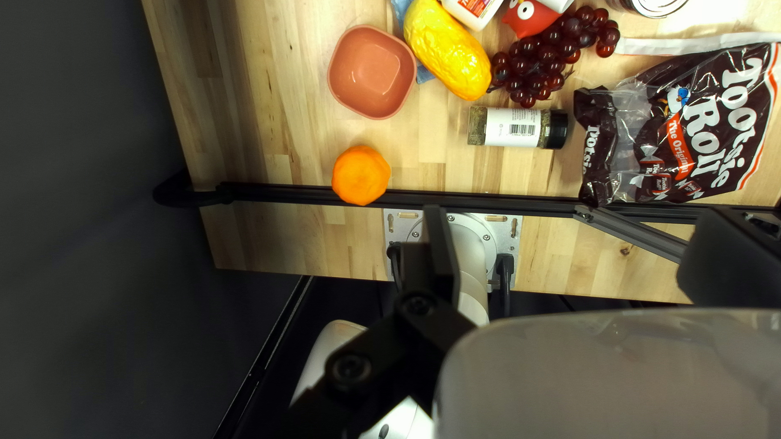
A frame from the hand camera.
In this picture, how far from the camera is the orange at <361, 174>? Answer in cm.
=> approximately 51.9 centimeters
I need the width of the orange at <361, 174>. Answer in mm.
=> approximately 70 millimeters
